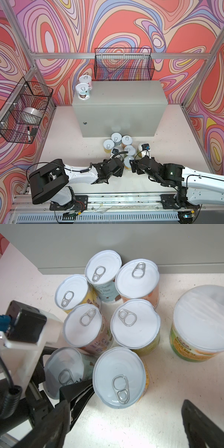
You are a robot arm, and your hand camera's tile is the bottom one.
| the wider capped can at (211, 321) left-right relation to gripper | right |
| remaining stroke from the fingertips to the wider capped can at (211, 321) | 6.4 cm |
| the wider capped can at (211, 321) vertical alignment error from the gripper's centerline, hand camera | up: 3.9 cm |
